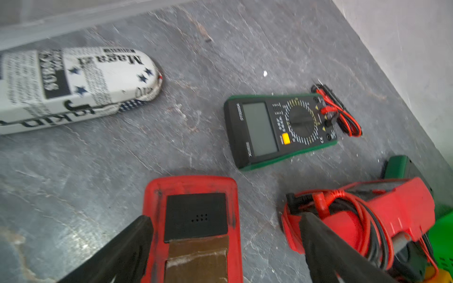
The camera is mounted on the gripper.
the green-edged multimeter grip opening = 3.2 inches
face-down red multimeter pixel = (193, 185)
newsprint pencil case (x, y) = (73, 81)
